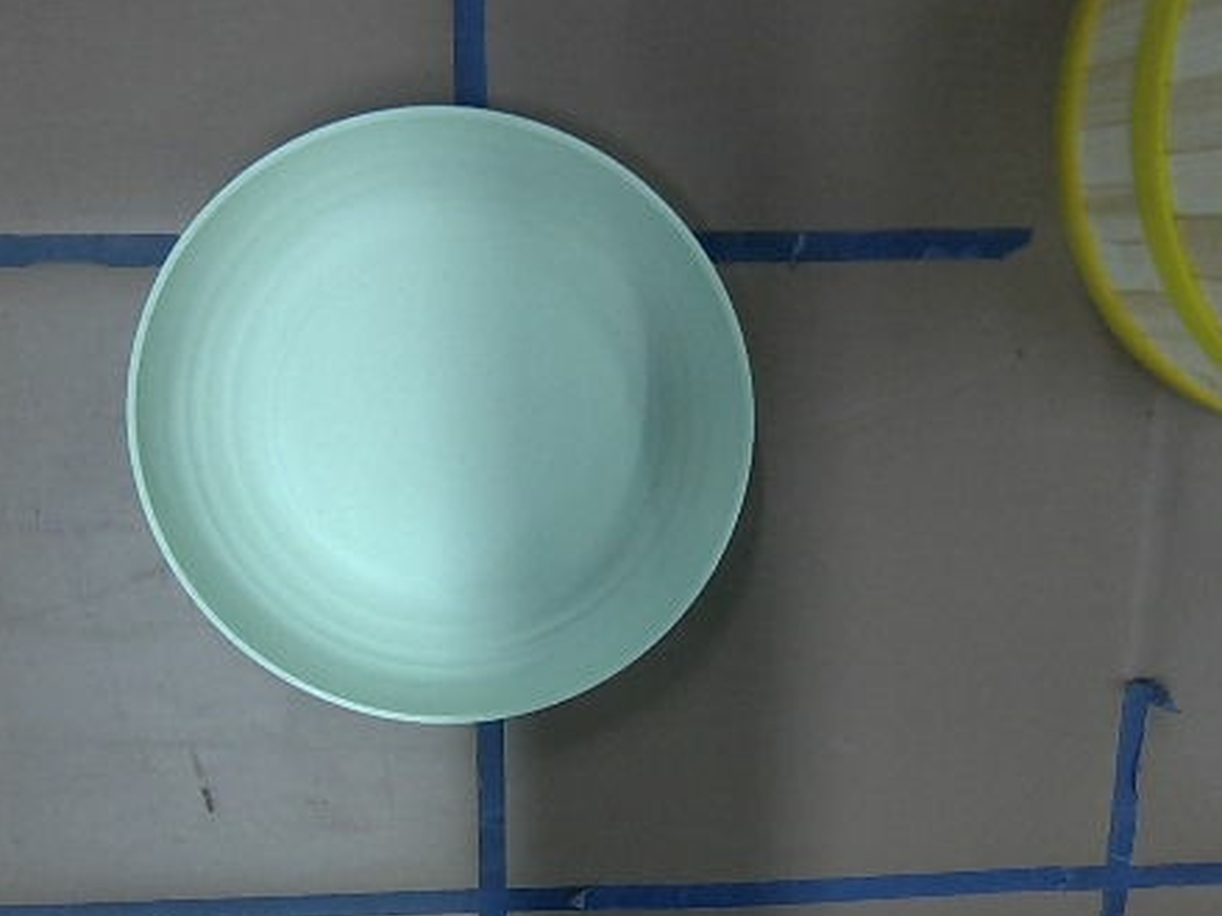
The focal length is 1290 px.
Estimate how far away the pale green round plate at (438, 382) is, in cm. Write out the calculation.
Actual size ≈ 19.9 cm
Opposite edges: (129, 413), (752, 413)
Size in pixels = 752 − 129 = 623 px
Distance = focal length × actual size / size in pixels = 1290 × 19.9 / 623 = 41.2 cm
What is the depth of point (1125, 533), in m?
0.466
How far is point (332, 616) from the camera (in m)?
0.445
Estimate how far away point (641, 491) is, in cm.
44.4
